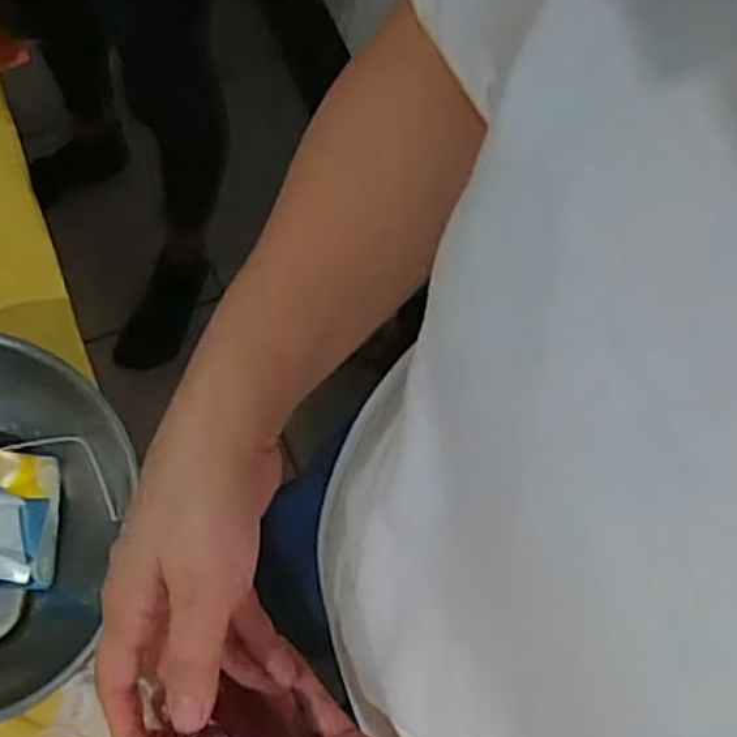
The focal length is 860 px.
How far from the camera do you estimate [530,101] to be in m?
0.227

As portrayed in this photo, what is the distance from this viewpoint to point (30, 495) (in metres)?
0.495

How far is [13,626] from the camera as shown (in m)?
0.501

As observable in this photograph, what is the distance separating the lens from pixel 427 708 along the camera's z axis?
313 mm

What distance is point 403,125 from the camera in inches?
13.33

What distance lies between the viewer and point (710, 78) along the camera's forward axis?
19.9 cm

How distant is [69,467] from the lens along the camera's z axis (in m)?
0.529

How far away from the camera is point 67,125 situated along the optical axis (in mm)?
1295

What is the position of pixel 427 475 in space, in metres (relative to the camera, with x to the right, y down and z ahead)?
(0.016, 0.035, 0.276)

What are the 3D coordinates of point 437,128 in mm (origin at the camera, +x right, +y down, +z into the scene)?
(20, -81, 334)

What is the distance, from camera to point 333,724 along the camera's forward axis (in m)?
0.377
